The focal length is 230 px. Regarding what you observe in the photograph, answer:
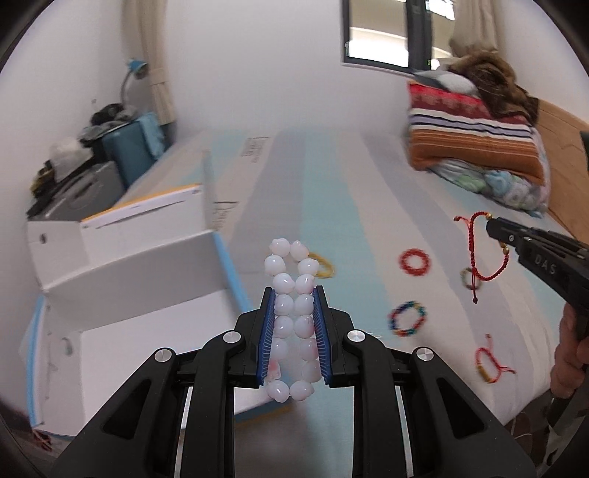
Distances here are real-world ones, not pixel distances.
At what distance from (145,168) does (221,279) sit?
36.73 inches

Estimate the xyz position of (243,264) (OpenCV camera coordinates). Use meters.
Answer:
(-0.094, 0.042, 0.417)

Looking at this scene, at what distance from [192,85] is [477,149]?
1417 millimetres

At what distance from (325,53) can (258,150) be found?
0.663 m

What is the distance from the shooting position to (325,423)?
0.206 meters

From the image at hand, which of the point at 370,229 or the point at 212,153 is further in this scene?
the point at 212,153

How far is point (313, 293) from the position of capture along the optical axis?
0.384 ft

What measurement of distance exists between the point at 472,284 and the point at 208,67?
142.4cm

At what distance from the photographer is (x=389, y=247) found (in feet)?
1.483

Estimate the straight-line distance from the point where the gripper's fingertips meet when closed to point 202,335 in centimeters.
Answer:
23.5

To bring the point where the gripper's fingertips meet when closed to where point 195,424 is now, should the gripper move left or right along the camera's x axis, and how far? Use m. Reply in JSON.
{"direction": "left", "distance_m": 0.024}

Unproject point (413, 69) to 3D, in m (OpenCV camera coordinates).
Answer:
(0.706, -1.014, 0.891)

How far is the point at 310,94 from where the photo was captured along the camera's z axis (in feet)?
3.303

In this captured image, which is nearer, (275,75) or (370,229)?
(370,229)

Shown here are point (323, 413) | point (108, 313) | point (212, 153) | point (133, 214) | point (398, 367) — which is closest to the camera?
point (398, 367)

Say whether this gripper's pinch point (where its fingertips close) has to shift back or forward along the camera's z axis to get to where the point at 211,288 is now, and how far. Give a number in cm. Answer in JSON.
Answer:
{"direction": "forward", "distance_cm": 22.0}

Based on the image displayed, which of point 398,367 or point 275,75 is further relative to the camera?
point 275,75

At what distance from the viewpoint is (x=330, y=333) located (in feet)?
0.265

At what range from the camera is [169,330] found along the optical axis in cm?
29.6

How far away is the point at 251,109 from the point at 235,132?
0.518 feet

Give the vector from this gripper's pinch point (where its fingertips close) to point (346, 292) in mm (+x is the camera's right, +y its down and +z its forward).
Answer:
(88, 49, 232)

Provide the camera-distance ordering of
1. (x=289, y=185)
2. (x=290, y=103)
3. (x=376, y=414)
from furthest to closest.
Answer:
(x=290, y=103)
(x=289, y=185)
(x=376, y=414)

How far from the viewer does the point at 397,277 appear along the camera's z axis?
382 mm

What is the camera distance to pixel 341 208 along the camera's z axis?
1.902 ft

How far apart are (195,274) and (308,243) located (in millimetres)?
235

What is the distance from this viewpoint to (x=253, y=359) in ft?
0.227

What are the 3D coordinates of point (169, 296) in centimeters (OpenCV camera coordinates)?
(-19.8, 8.8, 31.9)
